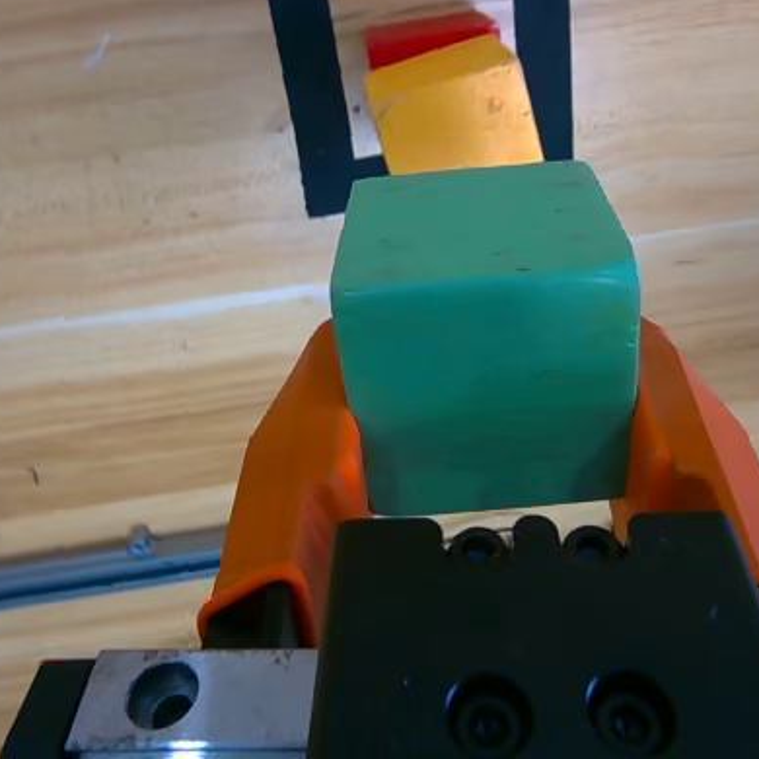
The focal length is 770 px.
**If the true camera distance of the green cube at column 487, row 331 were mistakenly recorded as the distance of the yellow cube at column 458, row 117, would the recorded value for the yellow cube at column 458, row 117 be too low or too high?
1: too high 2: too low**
2: too low

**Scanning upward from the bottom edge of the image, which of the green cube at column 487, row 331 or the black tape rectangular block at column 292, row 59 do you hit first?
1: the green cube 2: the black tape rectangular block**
1: the green cube

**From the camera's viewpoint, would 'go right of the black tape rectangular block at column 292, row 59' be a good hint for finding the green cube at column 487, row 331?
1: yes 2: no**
1: yes

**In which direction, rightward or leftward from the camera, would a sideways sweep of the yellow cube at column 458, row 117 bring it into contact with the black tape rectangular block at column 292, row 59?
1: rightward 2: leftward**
2: leftward

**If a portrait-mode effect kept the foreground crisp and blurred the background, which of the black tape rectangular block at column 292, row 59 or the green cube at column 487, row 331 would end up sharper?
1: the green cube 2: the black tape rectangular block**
1: the green cube

